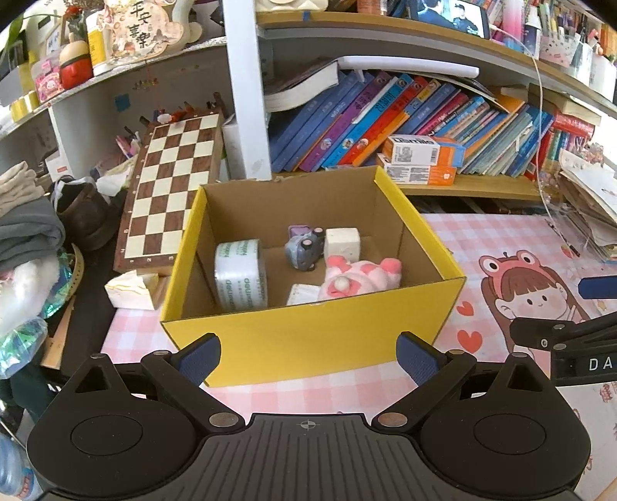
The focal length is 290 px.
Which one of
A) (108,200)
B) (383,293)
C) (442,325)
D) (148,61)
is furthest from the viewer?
(108,200)

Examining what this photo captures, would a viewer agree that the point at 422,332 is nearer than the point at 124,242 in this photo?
Yes

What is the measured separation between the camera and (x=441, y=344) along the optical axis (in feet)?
0.972

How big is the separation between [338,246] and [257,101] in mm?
229

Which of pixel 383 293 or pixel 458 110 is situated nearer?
pixel 383 293

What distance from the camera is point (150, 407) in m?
0.058

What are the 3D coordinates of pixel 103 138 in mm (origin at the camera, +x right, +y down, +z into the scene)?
(-506, -314, 518)

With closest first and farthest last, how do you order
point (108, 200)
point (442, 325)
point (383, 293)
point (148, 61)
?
point (383, 293) < point (442, 325) < point (148, 61) < point (108, 200)

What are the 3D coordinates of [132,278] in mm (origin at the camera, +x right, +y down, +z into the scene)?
(-233, 16, 325)

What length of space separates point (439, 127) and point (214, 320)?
0.508m

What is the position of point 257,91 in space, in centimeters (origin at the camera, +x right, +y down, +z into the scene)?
(-7.1, -23.8, 33.6)

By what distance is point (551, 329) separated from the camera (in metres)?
0.113

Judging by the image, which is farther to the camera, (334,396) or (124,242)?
(124,242)

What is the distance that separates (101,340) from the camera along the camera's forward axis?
0.302 metres

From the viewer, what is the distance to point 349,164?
1.674 feet

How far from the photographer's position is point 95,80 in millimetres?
318

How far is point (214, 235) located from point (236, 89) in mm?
209

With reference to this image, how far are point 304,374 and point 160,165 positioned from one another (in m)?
0.378

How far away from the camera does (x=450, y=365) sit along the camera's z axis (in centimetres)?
8.1

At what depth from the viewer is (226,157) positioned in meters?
0.480

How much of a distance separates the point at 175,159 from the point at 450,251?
458 mm

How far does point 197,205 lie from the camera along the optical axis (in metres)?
0.309

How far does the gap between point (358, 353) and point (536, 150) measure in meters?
0.642
